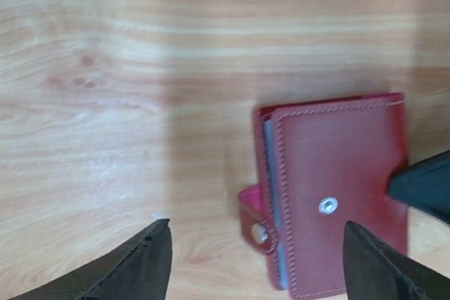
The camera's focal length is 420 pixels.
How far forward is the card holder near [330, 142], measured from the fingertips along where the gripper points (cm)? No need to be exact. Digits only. 7
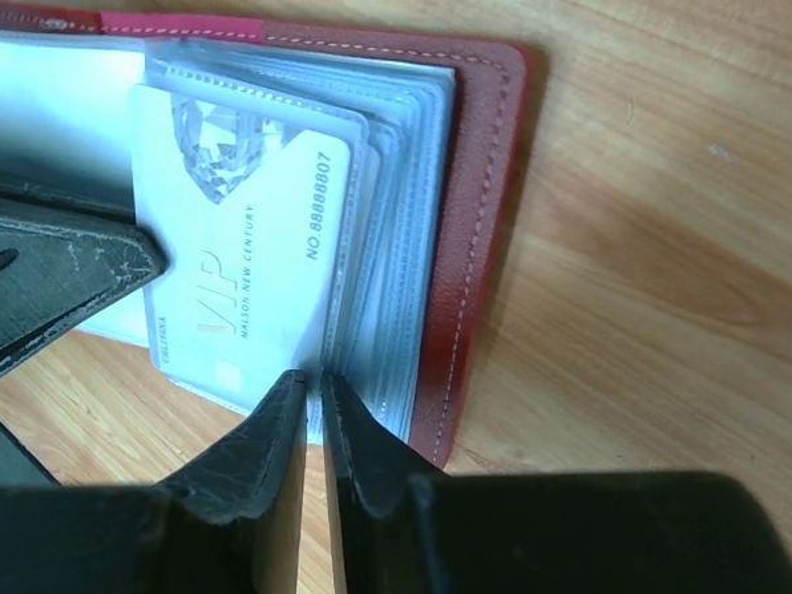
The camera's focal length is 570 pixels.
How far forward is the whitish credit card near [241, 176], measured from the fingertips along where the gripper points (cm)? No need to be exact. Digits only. 3
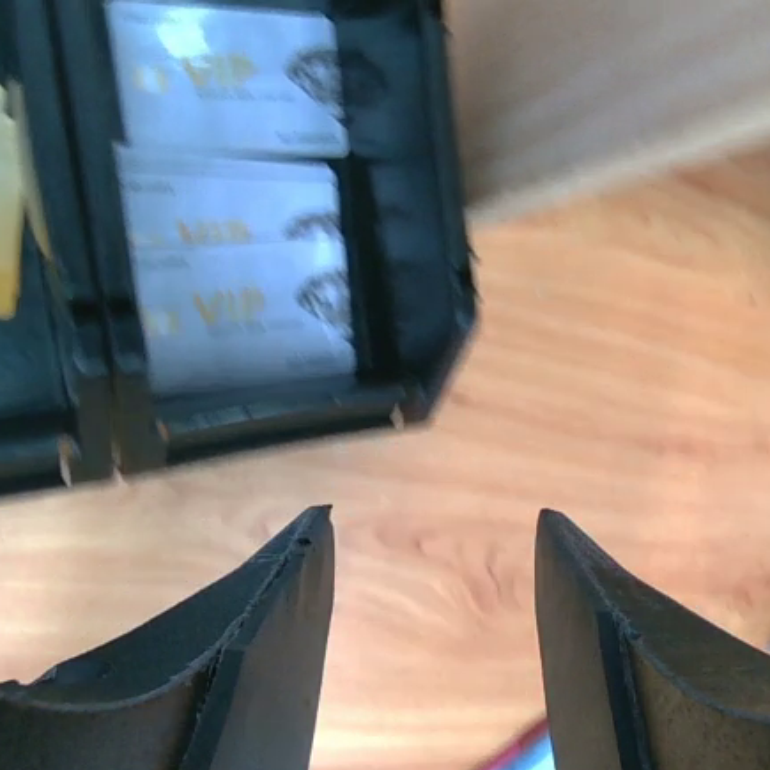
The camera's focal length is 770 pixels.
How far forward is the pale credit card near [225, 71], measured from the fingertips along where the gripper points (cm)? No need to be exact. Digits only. 21
